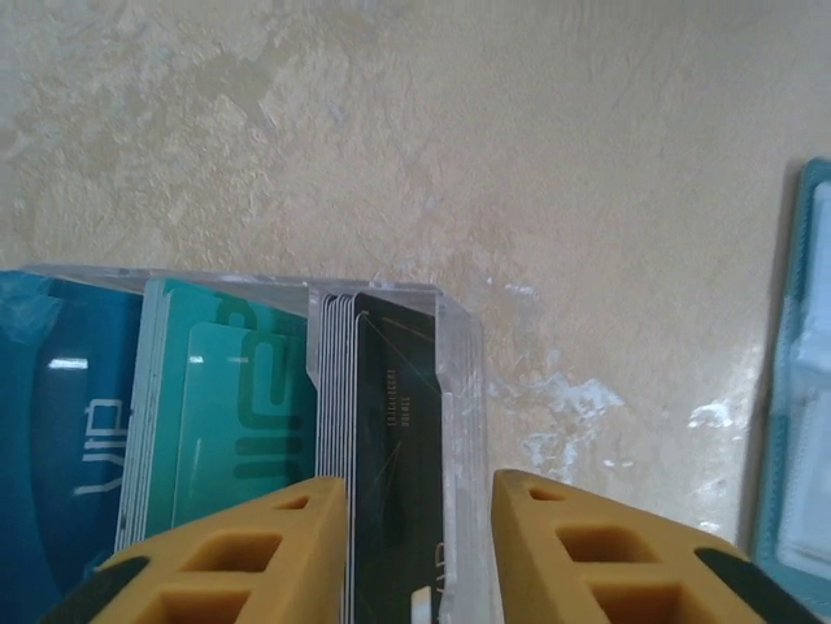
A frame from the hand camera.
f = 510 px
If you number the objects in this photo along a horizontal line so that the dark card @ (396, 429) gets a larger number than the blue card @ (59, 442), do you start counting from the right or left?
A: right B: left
B: left
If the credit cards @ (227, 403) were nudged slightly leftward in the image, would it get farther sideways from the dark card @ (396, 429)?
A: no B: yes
B: yes
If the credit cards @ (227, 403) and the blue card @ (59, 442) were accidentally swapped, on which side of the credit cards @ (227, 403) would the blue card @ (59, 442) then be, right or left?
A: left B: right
B: right
